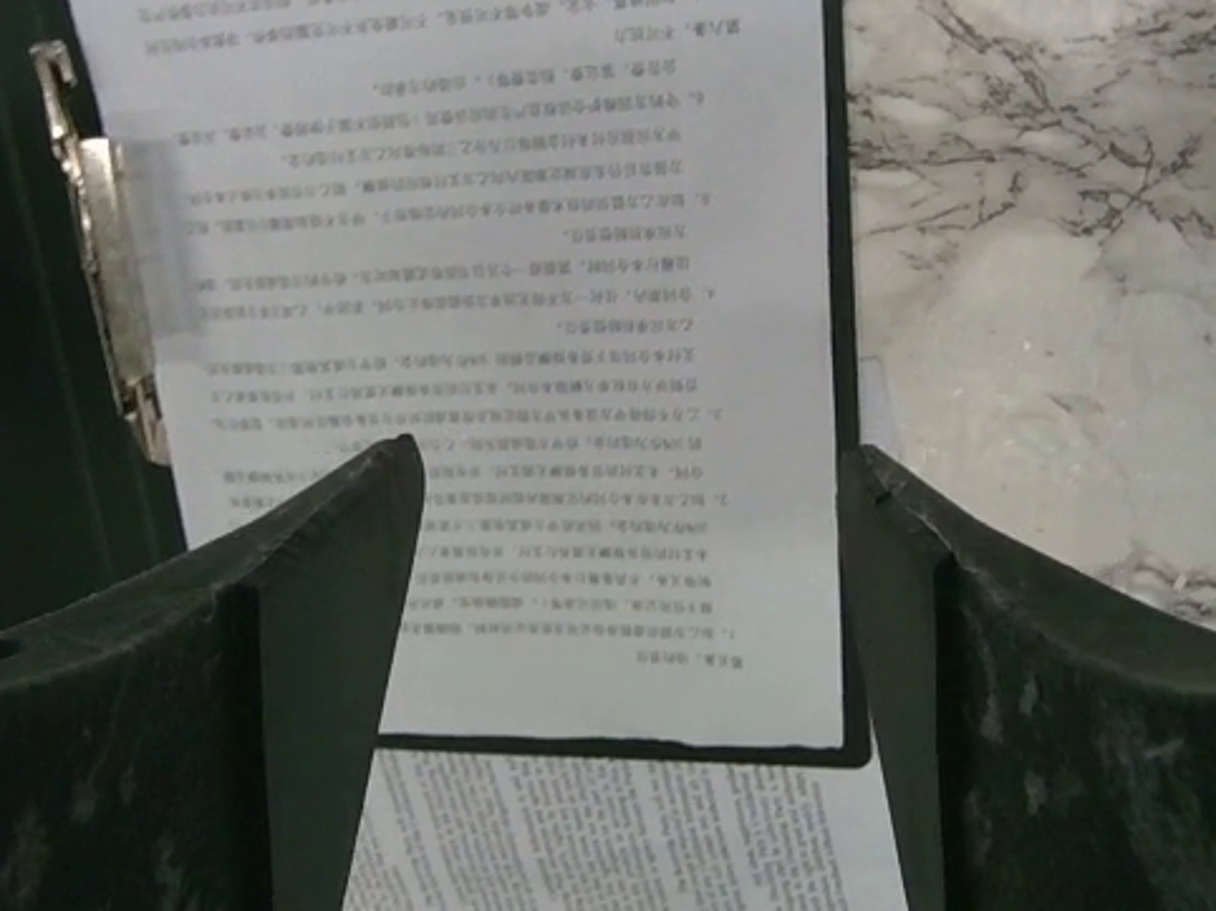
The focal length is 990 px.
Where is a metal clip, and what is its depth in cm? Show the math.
Position in the image: (92, 160)
Opposite edges: (59, 41), (163, 462)
Size in the image = √((163 − 59)² + (462 − 41)²) = 434 px
Physical size ≈ 13.3 cm
Distance from the camera = focal length × physical size ÷ size in the image = 990 × 13.3 ÷ 434 = 30.3 cm
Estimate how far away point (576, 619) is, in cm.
31.1
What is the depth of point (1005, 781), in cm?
7.8
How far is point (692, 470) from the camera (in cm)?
29.1
